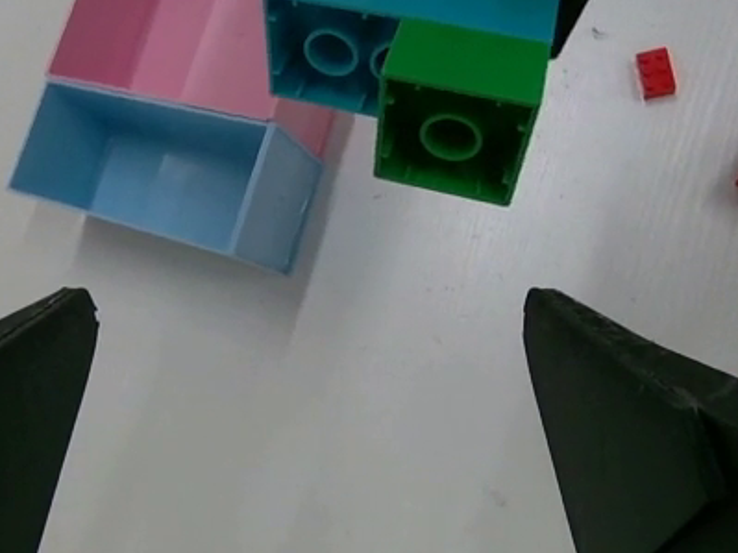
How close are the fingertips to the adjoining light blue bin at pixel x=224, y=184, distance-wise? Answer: About 32.4cm
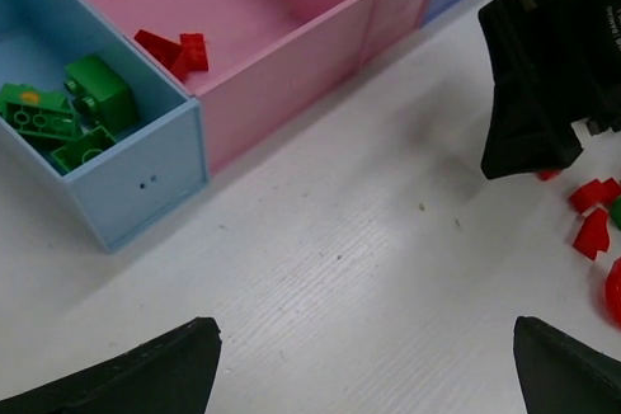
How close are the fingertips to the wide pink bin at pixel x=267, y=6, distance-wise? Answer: About 32.7cm
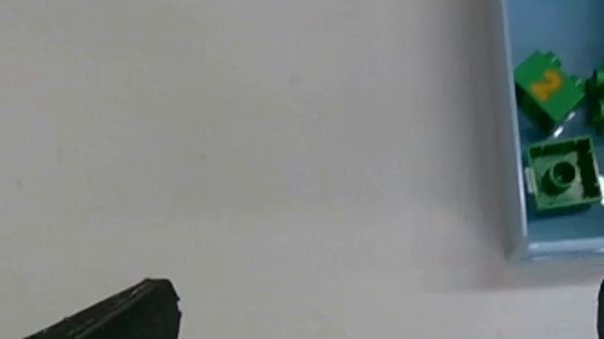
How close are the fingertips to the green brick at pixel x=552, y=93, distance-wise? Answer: About 20.9cm
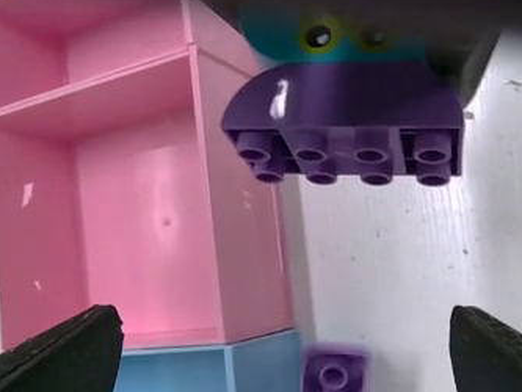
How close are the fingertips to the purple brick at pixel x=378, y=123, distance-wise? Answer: About 5.4cm
